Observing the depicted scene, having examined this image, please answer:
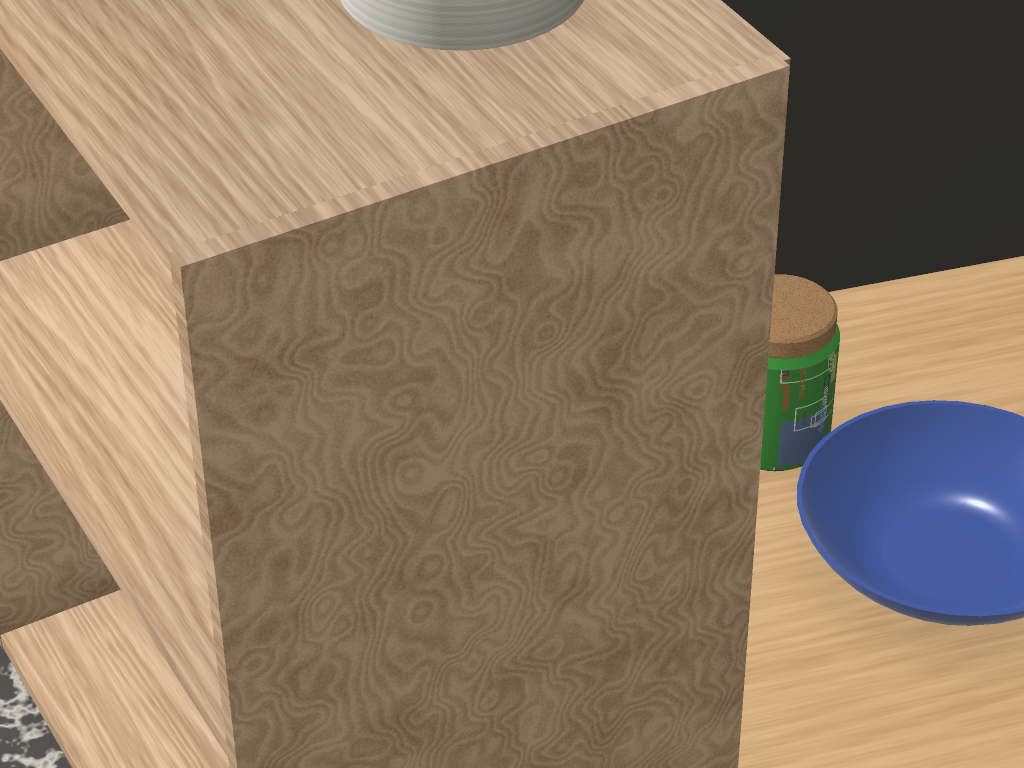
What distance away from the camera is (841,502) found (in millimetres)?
1512

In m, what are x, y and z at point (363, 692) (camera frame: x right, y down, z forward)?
(-0.061, 0.127, 1.055)

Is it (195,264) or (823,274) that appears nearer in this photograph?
(195,264)

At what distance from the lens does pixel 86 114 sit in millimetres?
950

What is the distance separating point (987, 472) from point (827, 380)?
112 mm

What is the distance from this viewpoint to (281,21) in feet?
3.275

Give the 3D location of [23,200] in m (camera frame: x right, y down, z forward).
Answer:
(-0.244, -0.092, 1.282)

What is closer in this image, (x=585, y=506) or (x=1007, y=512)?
(x=585, y=506)

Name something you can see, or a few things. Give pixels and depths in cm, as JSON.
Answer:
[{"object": "bowl", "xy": [923, 509], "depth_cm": 152.6}]

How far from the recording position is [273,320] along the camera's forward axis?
2.995 ft

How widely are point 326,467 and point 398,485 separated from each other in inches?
1.47

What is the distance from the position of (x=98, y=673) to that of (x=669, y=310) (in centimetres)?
53.4

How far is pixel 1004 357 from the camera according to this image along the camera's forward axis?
164.1 centimetres

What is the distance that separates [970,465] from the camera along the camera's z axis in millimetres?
1537

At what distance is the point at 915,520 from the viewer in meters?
1.519

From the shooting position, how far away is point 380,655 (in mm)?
1047

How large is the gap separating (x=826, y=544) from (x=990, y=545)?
103mm

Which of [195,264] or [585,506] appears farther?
[585,506]
